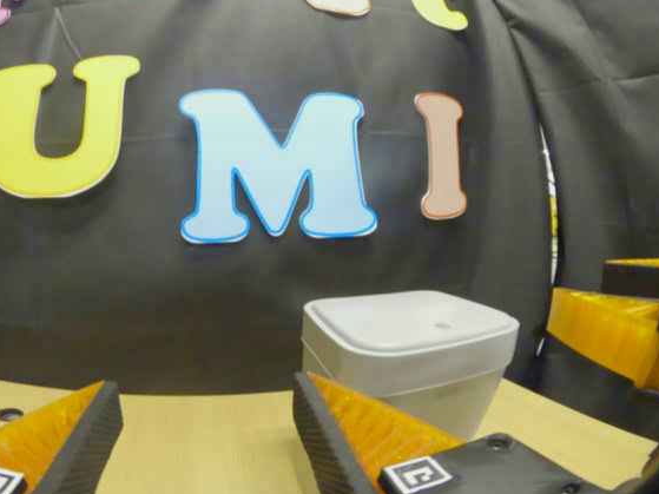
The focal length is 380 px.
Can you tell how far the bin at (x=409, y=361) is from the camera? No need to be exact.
0.33 meters
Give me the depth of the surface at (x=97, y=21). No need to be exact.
0.55 meters
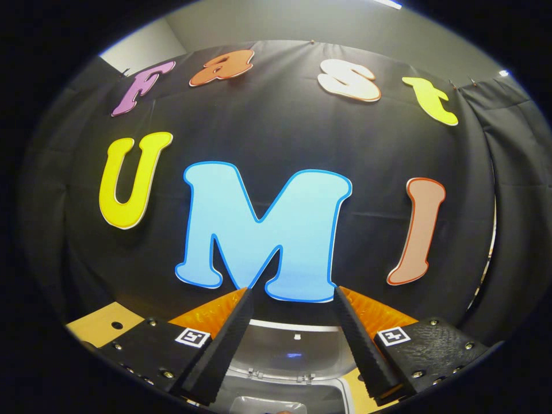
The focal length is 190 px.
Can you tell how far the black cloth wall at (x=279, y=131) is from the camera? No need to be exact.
0.36 meters
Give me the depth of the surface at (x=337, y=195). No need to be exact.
0.32 meters
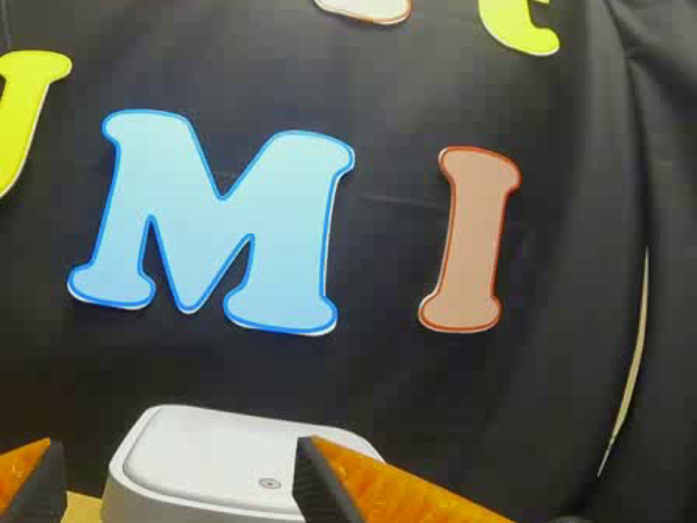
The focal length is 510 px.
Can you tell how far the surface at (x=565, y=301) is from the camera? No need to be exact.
0.77 meters
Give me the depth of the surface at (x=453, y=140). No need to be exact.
0.72 meters
